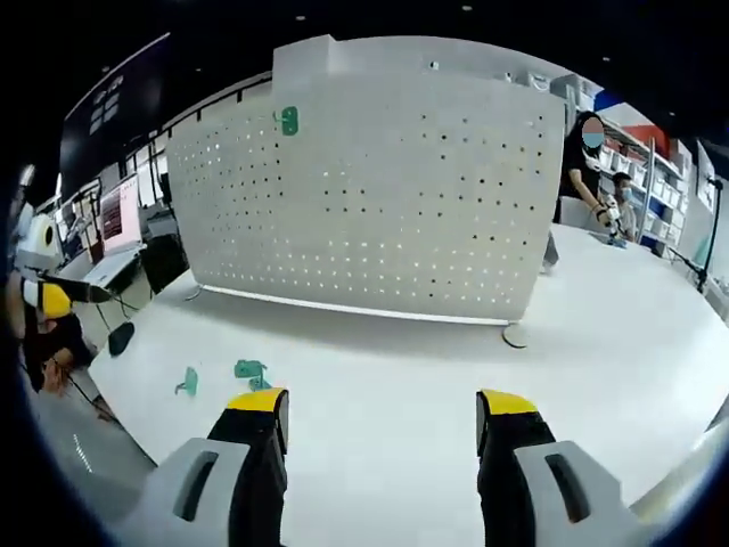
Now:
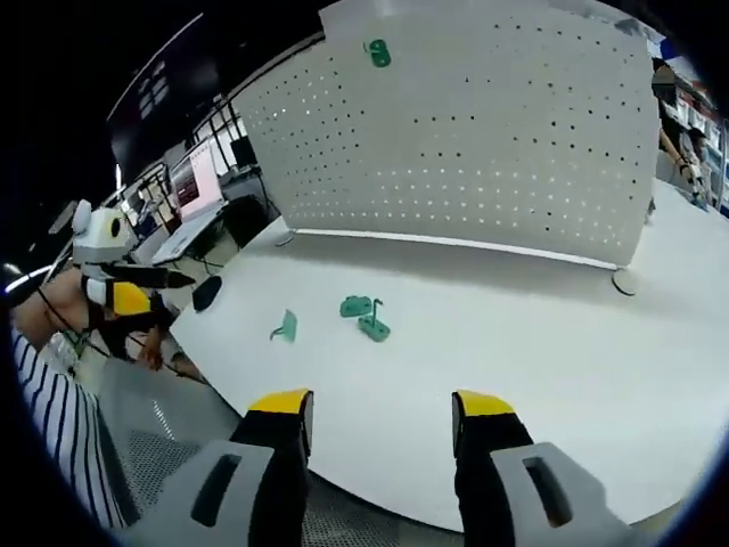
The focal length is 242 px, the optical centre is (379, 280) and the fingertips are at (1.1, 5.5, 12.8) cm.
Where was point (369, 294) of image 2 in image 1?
[259, 358]
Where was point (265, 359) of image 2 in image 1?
[170, 412]
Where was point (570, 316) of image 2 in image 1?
[455, 375]
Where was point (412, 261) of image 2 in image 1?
[302, 327]
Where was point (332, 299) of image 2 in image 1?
[227, 359]
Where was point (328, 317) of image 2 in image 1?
[224, 376]
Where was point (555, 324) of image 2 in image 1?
[438, 384]
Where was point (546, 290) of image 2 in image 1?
[434, 352]
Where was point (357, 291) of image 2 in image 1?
[249, 354]
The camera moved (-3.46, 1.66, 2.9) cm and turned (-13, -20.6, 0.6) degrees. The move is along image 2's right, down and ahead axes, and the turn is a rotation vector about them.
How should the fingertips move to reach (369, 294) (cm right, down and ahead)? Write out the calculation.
Match in image 1: (259, 358)
Lens distortion: too large to triangulate
Estimated depth ≈ 34.2 cm
Right of the camera = (x - centre x) × depth / focal length = (369 - 379) × 34.2 / 242 = -1.4 cm
Down from the camera = (y - centre y) × depth / focal length = (294 - 280) × 34.2 / 242 = 2.0 cm
From the fingertips = (right, down, depth) - fingertips = (-1.4, 2.0, 34.2) - (1.1, 5.5, 12.8) = (-2.5, -3.5, 21.4) cm
Between the fingers? no
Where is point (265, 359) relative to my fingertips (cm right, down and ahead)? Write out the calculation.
Match in image 1: (170, 412)
Lens distortion: too large to triangulate
Estimated depth ≈ 29.3 cm
Right of the camera ≈ -15.6 cm
Down from the camera ≈ 10.9 cm
From the fingertips = (right, down, depth) - fingertips = (-15.6, 10.9, 29.3) - (1.1, 5.5, 12.8) = (-16.7, 5.4, 16.5) cm
Between the fingers? no
